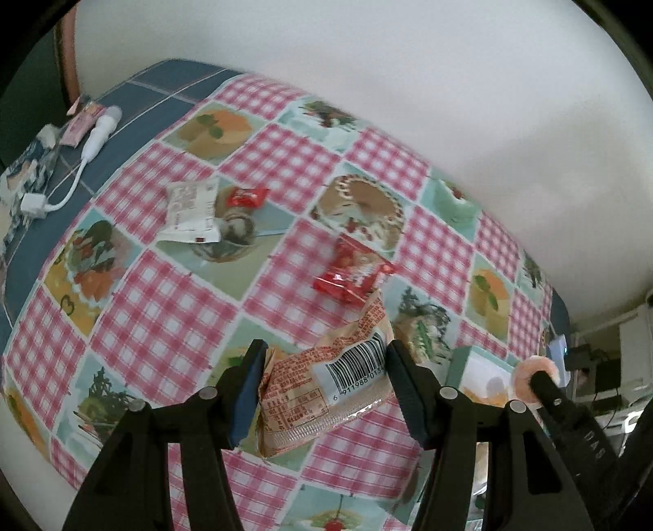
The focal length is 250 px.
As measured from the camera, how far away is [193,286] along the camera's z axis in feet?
0.720

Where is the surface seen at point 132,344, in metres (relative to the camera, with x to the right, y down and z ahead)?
(-0.182, 0.061, 0.180)

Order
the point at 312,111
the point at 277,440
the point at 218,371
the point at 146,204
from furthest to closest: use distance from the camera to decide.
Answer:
the point at 312,111 → the point at 146,204 → the point at 218,371 → the point at 277,440

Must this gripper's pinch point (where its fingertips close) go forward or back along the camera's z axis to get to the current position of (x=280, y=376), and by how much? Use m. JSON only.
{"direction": "back", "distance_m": 0.031}

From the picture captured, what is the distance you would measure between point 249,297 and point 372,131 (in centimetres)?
32.1

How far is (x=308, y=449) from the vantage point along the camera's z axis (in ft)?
0.651

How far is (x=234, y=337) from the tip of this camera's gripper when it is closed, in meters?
0.121

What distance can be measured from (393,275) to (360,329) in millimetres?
187

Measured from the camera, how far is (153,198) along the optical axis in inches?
9.14

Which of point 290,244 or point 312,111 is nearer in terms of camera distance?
point 290,244

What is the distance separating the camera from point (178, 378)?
0.186 metres

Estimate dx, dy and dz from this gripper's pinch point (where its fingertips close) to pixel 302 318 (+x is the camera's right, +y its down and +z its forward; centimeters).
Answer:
(-2.2, 0.2, 11.2)

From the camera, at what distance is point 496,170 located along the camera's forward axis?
33.8 centimetres

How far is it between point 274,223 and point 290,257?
45 millimetres

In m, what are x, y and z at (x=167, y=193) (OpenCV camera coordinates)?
(-0.186, -0.103, 0.239)

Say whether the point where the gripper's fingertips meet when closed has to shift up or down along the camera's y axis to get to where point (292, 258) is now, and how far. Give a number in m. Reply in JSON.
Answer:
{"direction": "up", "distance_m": 0.058}

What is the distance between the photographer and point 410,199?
1.116ft

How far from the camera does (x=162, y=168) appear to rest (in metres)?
0.247

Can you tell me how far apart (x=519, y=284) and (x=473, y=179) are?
0.711 ft

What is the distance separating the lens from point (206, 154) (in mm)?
272

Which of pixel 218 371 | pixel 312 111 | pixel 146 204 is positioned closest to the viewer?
pixel 218 371

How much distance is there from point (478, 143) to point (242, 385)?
46.2 cm

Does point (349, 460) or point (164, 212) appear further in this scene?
point (164, 212)

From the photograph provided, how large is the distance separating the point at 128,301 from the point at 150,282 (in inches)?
1.21

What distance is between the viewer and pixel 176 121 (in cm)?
27.8

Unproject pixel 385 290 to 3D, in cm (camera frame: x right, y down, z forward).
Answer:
(6.9, 1.1, 28.1)

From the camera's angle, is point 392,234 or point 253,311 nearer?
point 253,311
